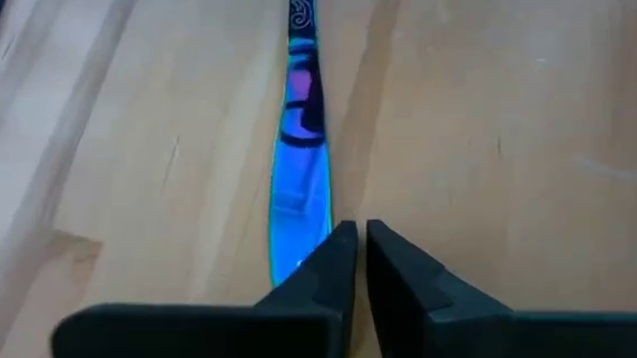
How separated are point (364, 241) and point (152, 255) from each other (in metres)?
0.069

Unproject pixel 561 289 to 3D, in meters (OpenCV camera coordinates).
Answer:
(0.063, 0.029, 0.091)

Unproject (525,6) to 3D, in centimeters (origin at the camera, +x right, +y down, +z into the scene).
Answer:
(6.6, -5.5, 11.2)

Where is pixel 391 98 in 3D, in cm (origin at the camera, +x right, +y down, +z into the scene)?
(2.3, -2.5, 11.3)

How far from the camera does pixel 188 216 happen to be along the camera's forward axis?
0.385 ft

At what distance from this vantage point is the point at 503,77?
0.354ft

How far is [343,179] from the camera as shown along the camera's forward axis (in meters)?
0.110

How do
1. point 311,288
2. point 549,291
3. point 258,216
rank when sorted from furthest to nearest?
point 258,216 → point 549,291 → point 311,288

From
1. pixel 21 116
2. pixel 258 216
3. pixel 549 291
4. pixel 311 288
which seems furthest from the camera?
pixel 21 116

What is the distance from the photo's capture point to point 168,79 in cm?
13.3

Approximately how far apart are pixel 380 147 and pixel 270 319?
0.082 meters

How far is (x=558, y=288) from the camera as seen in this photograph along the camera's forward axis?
3.59 inches

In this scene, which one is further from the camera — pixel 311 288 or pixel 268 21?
pixel 268 21

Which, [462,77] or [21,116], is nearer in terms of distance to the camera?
[462,77]

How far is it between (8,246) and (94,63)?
7.3cm

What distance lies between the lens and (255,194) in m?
0.115

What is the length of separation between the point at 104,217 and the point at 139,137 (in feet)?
0.098

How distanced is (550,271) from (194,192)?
10.7 centimetres

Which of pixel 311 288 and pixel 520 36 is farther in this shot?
pixel 520 36

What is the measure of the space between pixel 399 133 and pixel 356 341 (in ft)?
0.201

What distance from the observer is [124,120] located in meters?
0.132

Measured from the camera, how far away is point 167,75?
133 millimetres

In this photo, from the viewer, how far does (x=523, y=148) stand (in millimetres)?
102
